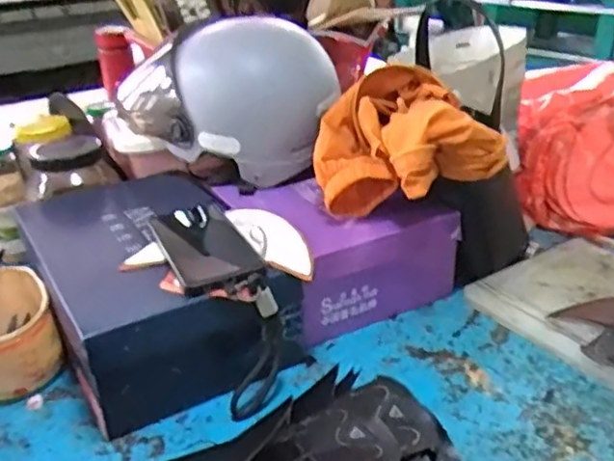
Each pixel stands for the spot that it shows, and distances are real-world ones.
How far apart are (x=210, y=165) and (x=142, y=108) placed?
18.5 centimetres

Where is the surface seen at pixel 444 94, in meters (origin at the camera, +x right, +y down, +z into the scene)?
(0.157, -0.154, 0.738)

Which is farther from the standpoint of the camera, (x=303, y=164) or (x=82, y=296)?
(x=303, y=164)

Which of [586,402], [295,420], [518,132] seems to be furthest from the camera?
[518,132]

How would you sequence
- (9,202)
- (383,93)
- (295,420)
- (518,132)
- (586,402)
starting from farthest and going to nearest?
(518,132), (9,202), (383,93), (586,402), (295,420)

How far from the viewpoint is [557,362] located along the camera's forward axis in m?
0.65

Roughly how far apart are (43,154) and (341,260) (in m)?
0.44

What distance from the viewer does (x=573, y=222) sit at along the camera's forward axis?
92.0 cm

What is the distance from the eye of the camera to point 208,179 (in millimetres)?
838

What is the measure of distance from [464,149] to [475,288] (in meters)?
0.18

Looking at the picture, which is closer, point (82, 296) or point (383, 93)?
point (82, 296)

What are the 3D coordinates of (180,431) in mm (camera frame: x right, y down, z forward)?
(-114, 181, 584)

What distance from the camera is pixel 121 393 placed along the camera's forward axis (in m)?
0.56

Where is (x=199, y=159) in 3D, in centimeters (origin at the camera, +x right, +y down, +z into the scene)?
(-13.5, -8.8, 81.0)

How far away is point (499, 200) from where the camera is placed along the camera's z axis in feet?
2.44

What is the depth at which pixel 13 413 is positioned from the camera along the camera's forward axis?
61.2 centimetres

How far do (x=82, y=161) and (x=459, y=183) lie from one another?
49.4 cm

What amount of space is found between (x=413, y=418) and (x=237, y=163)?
40.2cm

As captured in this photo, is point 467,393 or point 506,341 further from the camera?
point 506,341

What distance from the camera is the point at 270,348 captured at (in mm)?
611

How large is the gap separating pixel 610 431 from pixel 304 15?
857 millimetres

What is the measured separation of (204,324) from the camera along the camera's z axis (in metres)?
0.58

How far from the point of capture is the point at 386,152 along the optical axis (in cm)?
68.5
